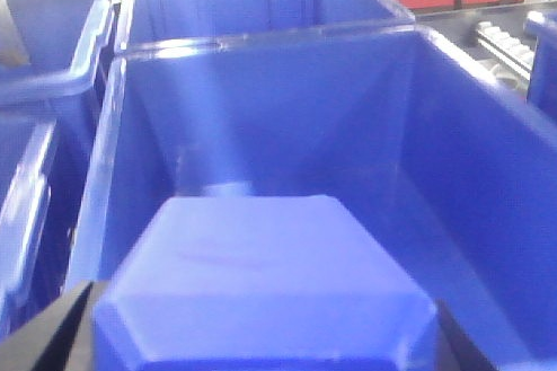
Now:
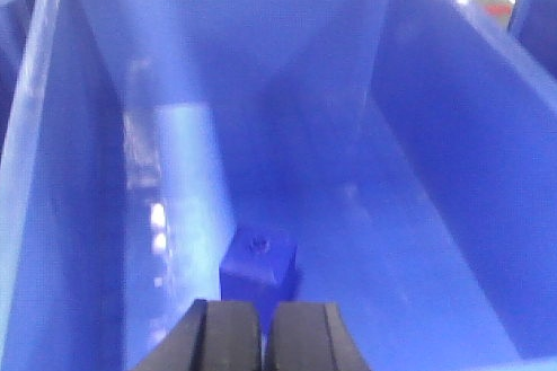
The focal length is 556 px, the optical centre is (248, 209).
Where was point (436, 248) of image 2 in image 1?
[474, 302]
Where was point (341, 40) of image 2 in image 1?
[370, 119]
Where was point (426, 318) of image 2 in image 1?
hidden
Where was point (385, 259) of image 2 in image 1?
hidden
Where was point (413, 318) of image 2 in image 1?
hidden
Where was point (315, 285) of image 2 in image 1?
hidden
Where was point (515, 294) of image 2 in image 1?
[554, 339]
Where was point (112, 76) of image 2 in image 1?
[165, 157]
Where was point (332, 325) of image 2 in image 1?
moved
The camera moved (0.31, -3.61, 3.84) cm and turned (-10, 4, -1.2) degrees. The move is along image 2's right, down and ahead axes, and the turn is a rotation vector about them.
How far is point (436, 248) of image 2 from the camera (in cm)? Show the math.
Match in image 1: (474, 302)
Lens distortion: small
Without the rotation = (474, 302) rotated by (10, -4, 1.2) degrees = (426, 207)
Parallax in y = 207 - 248 = -41 px
Pixels from centre = 207 - 209 = -2 px
Depth = (focal length * move down - pixels from centre * move ahead) / parallax = (556 * (-3.61) - (-2) * 3.84) / (-41) = (-2007.16 - (-7.68)) / (-41) = -1999.48 / (-41) = 48.8 cm
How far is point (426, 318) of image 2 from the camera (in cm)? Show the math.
Match in image 1: hidden, so can't triangulate
Depth by eye ≈ 43.2 cm
